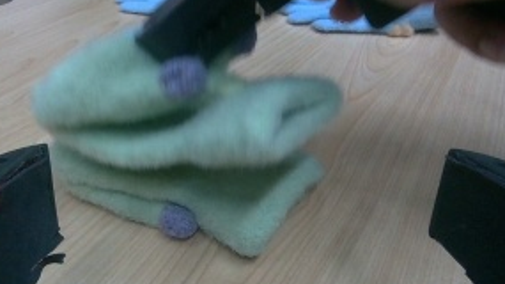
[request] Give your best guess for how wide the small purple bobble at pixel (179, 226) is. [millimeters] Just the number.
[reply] 15
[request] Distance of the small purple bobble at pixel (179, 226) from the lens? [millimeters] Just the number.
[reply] 151
